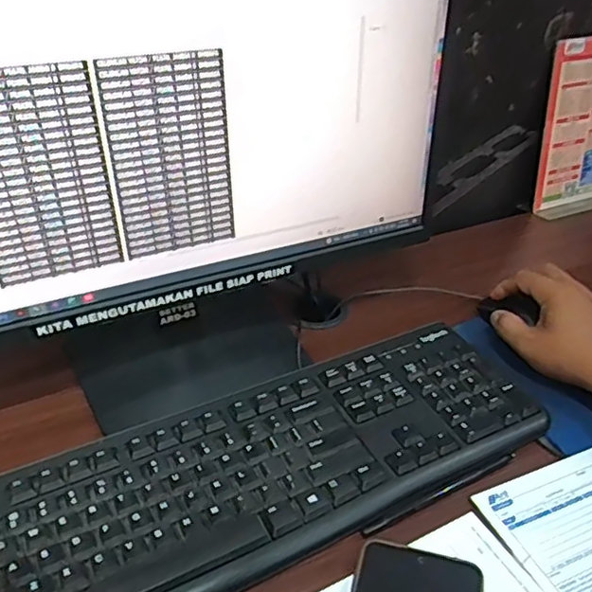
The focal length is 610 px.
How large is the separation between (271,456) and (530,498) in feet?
0.63

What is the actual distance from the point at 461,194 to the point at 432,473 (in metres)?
0.45

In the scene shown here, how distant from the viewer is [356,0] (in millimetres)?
461

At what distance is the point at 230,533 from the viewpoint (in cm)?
39.5

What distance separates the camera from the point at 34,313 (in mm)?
467

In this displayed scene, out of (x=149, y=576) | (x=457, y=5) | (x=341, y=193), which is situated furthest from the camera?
(x=457, y=5)

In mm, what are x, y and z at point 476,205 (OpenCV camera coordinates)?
(240, -120, 812)

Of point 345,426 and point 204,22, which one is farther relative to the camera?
point 345,426

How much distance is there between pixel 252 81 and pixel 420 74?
148mm

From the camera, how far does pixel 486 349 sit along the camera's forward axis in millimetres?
572

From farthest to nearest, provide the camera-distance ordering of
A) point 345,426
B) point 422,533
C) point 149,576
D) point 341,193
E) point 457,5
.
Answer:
point 457,5 → point 341,193 → point 345,426 → point 422,533 → point 149,576

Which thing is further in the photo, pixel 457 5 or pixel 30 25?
pixel 457 5

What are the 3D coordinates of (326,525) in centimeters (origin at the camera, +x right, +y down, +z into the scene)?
(2.0, 15.4, 40.5)

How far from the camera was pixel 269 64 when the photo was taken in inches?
18.02

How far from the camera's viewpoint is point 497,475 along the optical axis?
0.45 m

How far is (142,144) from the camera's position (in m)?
0.45

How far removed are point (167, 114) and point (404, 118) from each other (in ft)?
0.68

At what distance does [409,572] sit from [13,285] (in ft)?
1.10

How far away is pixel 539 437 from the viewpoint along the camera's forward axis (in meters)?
0.48

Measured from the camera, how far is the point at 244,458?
0.44m

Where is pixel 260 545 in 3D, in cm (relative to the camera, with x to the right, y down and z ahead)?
(-2.3, 16.1, 39.1)

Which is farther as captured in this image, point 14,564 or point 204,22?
point 204,22

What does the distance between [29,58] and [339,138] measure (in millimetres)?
237
